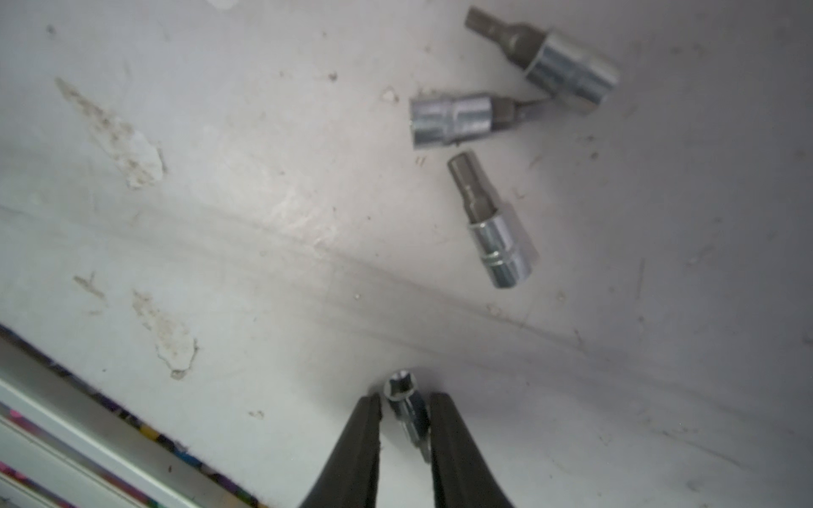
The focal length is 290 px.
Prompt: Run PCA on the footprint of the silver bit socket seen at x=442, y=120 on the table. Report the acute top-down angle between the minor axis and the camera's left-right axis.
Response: ~80 degrees

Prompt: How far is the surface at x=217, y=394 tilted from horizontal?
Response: ~0 degrees

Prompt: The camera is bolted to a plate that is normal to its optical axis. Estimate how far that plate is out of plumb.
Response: ~71 degrees

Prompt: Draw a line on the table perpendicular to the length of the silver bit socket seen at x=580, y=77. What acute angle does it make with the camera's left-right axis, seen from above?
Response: ~68 degrees

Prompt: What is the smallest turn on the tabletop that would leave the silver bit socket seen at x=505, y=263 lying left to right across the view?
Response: ~58 degrees

